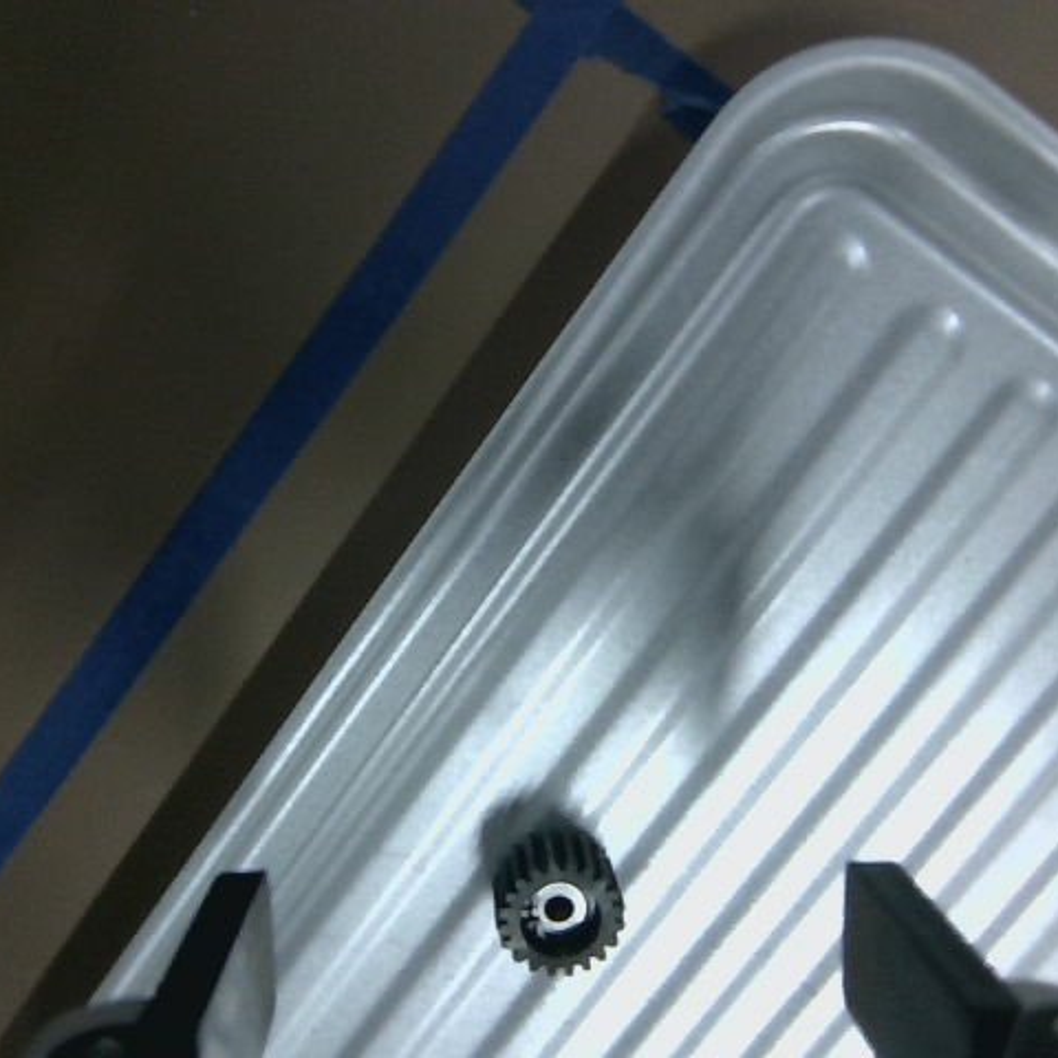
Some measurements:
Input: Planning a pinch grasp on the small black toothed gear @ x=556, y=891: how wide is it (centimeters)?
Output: 2.0 cm
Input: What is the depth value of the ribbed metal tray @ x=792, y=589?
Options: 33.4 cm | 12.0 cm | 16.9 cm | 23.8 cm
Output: 16.9 cm
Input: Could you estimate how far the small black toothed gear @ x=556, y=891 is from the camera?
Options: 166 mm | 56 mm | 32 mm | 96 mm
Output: 166 mm
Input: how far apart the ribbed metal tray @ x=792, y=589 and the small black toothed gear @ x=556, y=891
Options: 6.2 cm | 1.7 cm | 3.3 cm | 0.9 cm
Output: 6.2 cm
